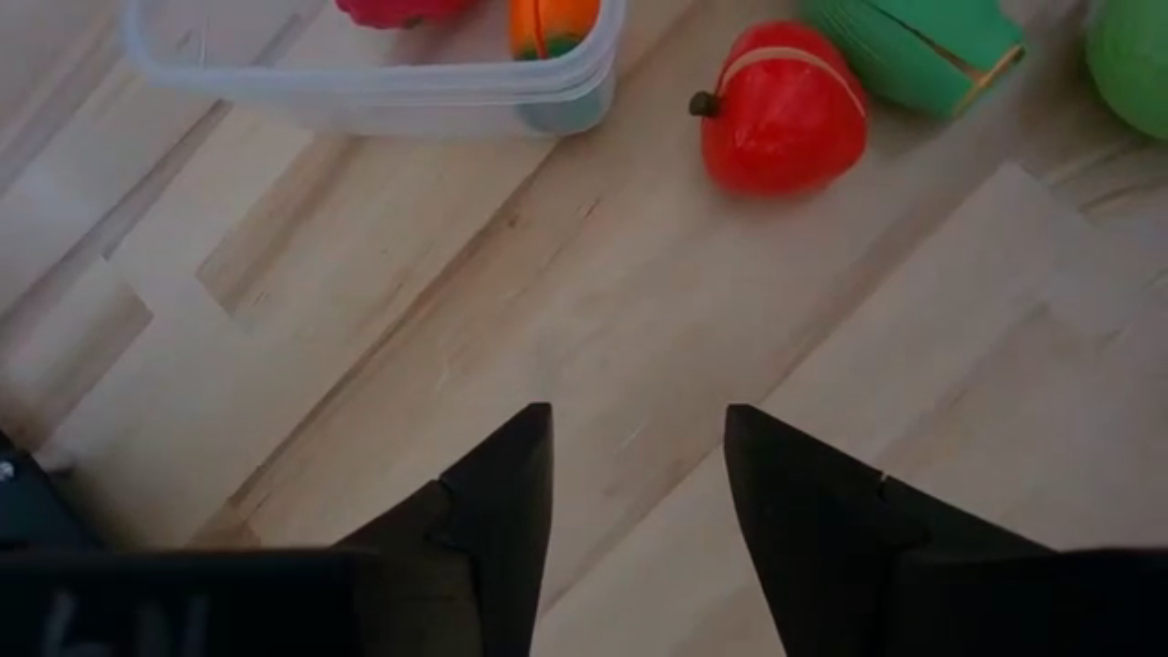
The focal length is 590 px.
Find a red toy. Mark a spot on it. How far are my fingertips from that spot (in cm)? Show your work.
Where the fingertips would meet: at (643, 436), depth ≈ 11.0 cm
Red toy: at (785, 112), depth ≈ 19.9 cm
Forward = object depth − fingertip depth = 19.9 − 11.0 = 8.9 cm
Right of the fingertips ≈ 5.7 cm
Down from the fingertips ≈ -9.4 cm
Straight-line distance = √(forward² + right² + down²) = √(8.9² + 5.7² + (-9.4)²) = 14.1 cm
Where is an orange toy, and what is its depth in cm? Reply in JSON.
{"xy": [553, 37], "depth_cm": 22.5}
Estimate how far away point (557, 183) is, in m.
0.260
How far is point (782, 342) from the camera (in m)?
0.242
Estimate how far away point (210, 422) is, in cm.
28.2
